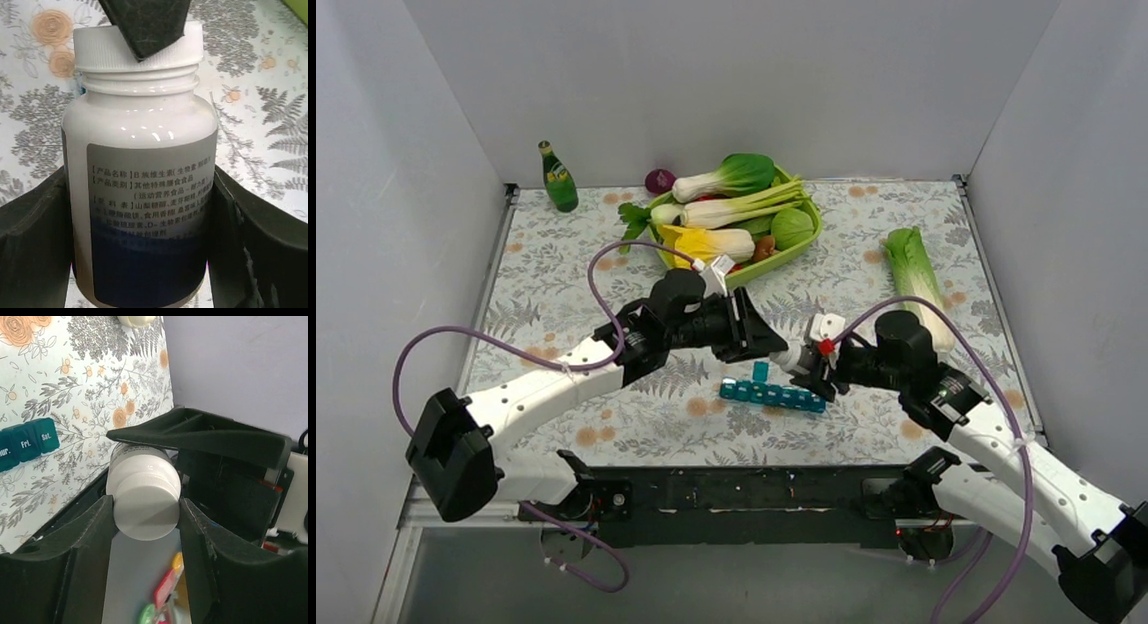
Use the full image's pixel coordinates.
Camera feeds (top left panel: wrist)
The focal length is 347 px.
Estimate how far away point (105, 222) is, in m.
0.100
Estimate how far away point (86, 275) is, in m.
0.111
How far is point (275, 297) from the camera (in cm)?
6.3
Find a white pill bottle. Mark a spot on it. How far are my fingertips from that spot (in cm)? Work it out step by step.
Where the fingertips would meet: pixel (141, 168), depth ≈ 14.9 cm
White pill bottle: pixel (140, 217), depth ≈ 9.8 cm
Ahead = object depth - fingertip depth = 9.8 - 14.9 = -5.1 cm
Right of the fingertips ≈ 0.0 cm
Down from the fingertips ≈ 0.7 cm
Straight-line distance = sqrt(ahead^2 + right^2 + down^2) = sqrt((-5.1)^2 + 0.0^2 + 0.7^2) = 5.1 cm
